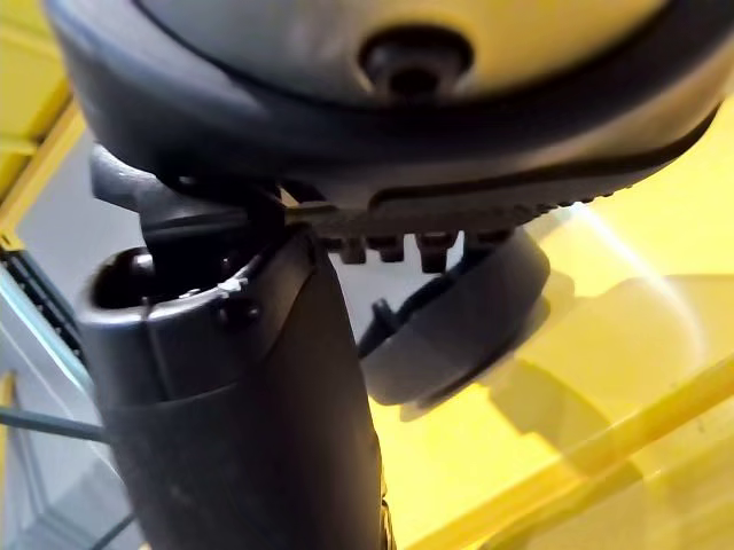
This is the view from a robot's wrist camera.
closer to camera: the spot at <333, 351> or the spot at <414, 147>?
The spot at <414, 147>.
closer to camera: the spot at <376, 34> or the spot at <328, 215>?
The spot at <376, 34>.
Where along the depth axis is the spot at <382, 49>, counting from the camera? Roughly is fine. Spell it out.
Five centimetres.
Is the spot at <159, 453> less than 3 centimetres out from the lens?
No.
